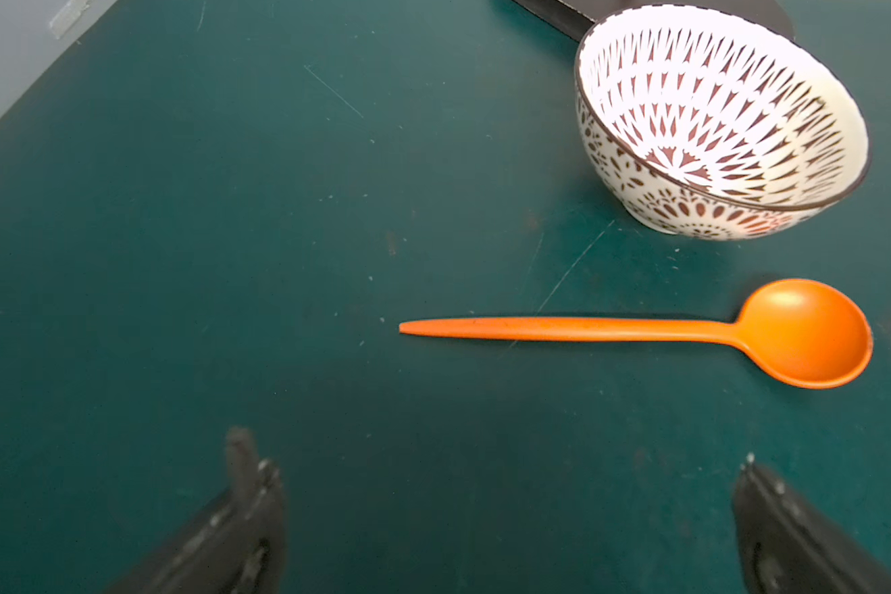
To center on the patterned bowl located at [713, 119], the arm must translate right.
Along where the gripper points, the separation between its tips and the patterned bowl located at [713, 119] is 15 centimetres.
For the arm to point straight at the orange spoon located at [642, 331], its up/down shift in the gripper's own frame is 2 centimetres down.
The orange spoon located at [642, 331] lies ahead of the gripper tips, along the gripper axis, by 8 centimetres.
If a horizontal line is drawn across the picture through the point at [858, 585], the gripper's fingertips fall above it.
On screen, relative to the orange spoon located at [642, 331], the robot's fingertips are lower.
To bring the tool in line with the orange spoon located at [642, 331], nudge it right.
